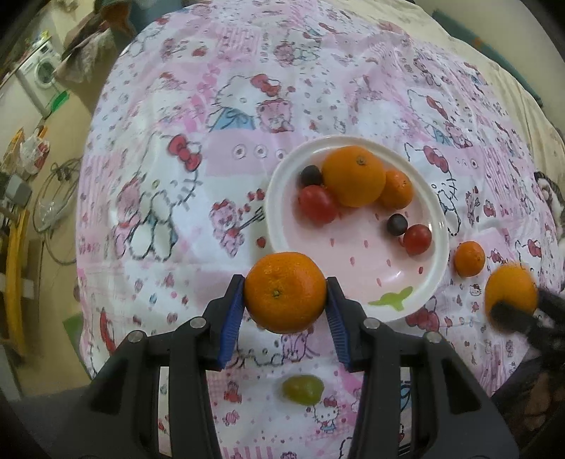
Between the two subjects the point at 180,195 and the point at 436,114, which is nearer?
the point at 180,195

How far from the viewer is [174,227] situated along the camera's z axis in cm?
16.9

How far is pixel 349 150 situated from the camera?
187mm

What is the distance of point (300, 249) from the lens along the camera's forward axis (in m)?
0.19

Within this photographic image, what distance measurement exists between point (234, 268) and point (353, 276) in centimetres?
10.6

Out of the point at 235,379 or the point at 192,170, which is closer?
the point at 235,379

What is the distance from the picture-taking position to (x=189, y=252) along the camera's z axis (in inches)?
6.60

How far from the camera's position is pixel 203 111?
22.7 cm

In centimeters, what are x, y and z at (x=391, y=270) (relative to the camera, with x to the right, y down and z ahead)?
(10.7, 4.4, 19.5)

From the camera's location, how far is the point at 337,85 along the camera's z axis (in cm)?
26.6

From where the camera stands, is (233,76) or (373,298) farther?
(233,76)

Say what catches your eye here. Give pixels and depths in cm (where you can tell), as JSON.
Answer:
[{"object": "washing machine", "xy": [44, 72]}, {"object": "loose mandarin", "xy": [469, 258], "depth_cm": 18.0}, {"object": "small mandarin", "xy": [398, 189], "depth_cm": 19.7}, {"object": "pink cartoon-print cloth", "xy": [170, 148], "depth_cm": 19.0}, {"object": "white plate", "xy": [279, 191], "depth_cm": 19.3}, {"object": "green grape", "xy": [303, 388], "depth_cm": 13.3}]

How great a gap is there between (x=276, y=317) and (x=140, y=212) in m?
0.16

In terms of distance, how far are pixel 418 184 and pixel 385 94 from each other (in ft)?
0.61

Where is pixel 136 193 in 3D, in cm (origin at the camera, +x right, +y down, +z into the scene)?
(-14.3, -3.2, 17.4)

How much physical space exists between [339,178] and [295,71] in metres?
0.22

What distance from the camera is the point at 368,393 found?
0.04m

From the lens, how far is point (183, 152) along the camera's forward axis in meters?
0.20
